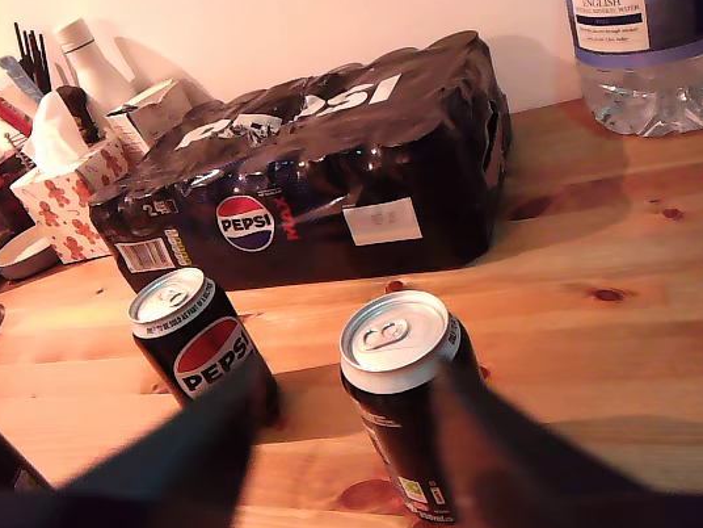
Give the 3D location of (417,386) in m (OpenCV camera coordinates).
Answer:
(0.029, 0.053, 0.258)

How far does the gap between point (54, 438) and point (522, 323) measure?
1.280 feet

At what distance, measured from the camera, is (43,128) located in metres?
0.728

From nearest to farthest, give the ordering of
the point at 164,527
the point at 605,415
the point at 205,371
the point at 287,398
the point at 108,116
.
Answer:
the point at 164,527, the point at 605,415, the point at 205,371, the point at 287,398, the point at 108,116

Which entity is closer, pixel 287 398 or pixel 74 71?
pixel 287 398

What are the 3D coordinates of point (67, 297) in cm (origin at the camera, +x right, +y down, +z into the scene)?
(-34.5, 4.1, 71.8)

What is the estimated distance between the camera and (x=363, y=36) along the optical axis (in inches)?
26.79

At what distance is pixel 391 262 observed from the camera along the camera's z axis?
0.506 meters

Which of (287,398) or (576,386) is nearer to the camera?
(576,386)

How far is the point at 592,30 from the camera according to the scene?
1.684 feet

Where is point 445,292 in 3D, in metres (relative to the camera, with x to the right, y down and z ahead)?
(0.074, 0.022, 0.472)

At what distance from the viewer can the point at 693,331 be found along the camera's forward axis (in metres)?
0.361

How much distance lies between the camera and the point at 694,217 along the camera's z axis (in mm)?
441

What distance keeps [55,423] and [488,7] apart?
0.583 meters

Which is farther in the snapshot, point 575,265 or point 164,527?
point 575,265

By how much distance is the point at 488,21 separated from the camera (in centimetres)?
63.5

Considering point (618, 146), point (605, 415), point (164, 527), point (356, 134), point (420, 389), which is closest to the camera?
point (164, 527)

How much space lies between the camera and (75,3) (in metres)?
0.763

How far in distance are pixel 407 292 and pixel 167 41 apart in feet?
2.017

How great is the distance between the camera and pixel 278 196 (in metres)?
0.506

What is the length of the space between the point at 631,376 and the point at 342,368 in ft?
0.590

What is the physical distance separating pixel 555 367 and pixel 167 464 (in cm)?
33.0

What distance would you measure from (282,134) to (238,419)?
47.1 centimetres
